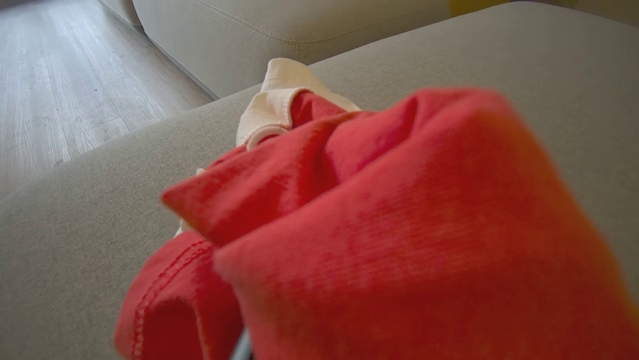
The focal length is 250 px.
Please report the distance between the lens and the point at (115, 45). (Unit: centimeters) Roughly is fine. Looks like 118 cm.
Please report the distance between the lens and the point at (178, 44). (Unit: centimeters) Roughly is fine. About 76 cm.
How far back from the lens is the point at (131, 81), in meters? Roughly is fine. That's 0.96 m.
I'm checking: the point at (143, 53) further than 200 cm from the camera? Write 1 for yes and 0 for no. 0
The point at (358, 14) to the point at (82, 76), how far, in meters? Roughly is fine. I'd say 1.20 m.
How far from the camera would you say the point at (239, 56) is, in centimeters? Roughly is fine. It's roughly 51 cm from the lens.
